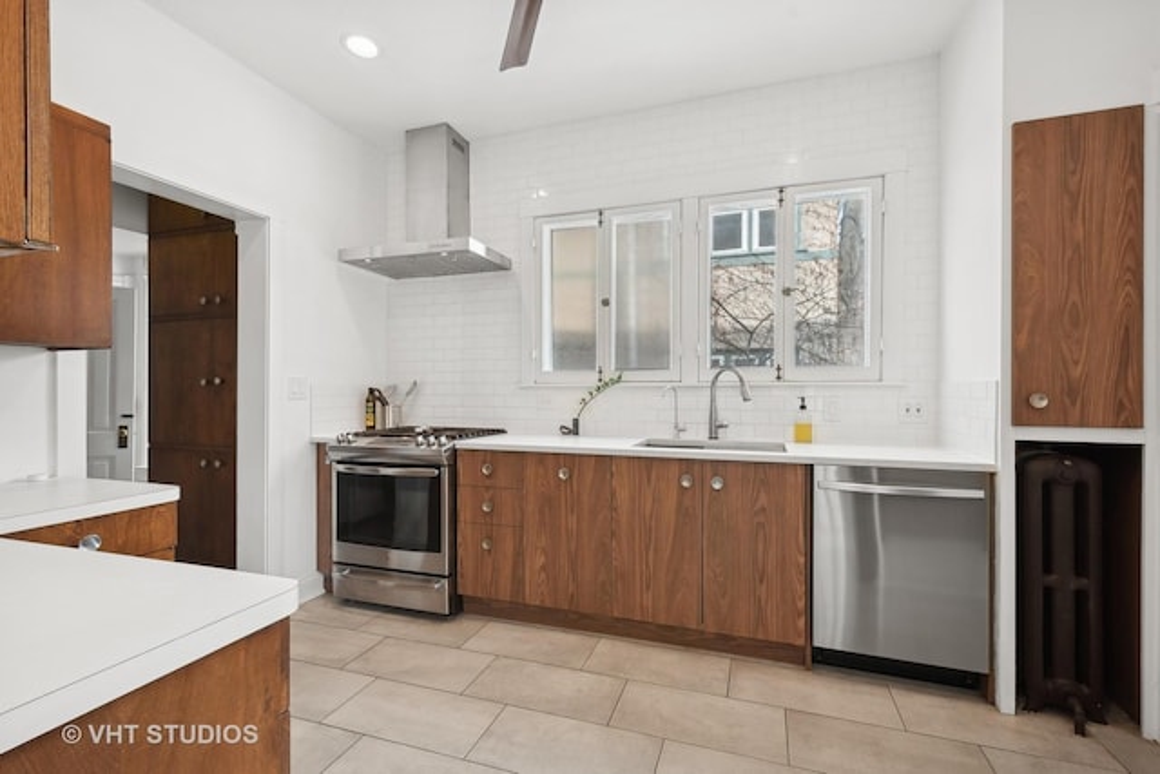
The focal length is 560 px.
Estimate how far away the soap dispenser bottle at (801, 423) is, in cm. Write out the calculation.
Edges: (803, 395), (803, 444)
Real span ≈ 25.9 cm
Span in the image = 444 − 395 = 49 px
Distance from the camera = focal length × real span / span in the image = 560 × 25.9 / 49 = 296.0 cm
